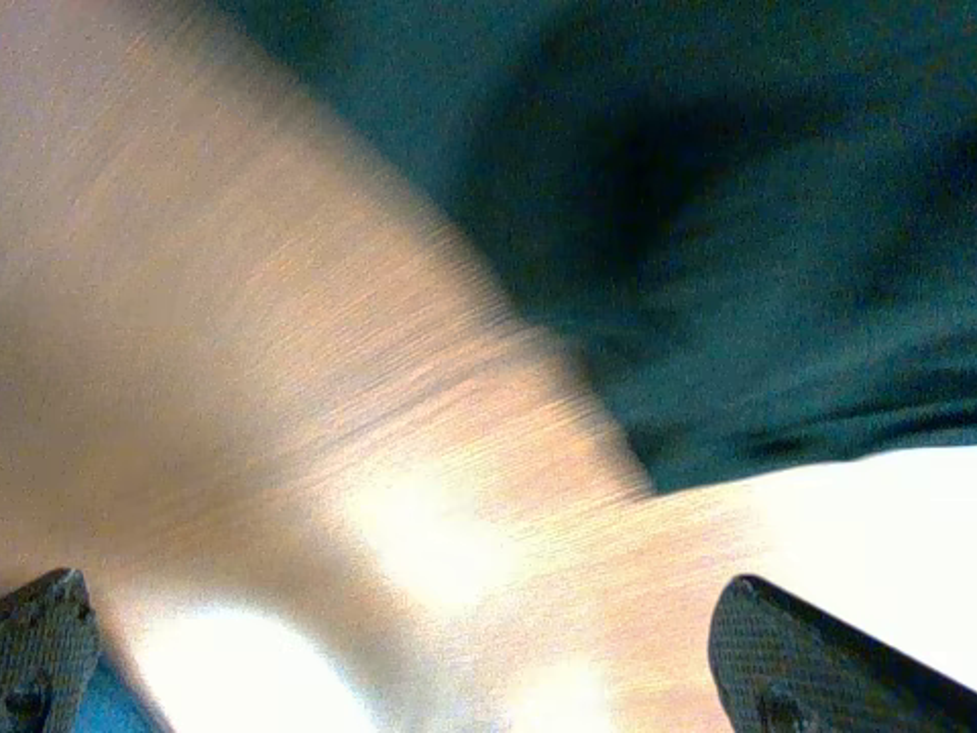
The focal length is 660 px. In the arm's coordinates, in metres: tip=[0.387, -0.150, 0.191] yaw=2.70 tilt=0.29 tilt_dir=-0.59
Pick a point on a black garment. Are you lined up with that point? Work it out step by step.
Black garment: at (745, 184)
Spot straight below the gripper: (545, 274)
Error right in the picture ≈ 0.069 m
Error up in the picture ≈ 0.039 m
Picture right, in the arm's axes = (cos(yaw), sin(yaw)) = (cos(2.70), sin(2.70)) = (-0.904, 0.427)
Picture up, in the arm's axes = (-sin(yaw), cos(yaw)) = (-0.427, -0.904)
Move = error right * picture right + error up * picture up = 0.069 * (-0.904, 0.427) + 0.039 * (-0.427, -0.904) = (-0.079, -0.006) m
New position = tip + move = (0.387, -0.150) + (-0.079, -0.006) = (0.308, -0.156) m
Distance to move = sqrt((-0.079)^2 + (-0.006)^2) = 0.079 m
Lined up (within 0.02 m)? 0.079 >= 0.02, so no
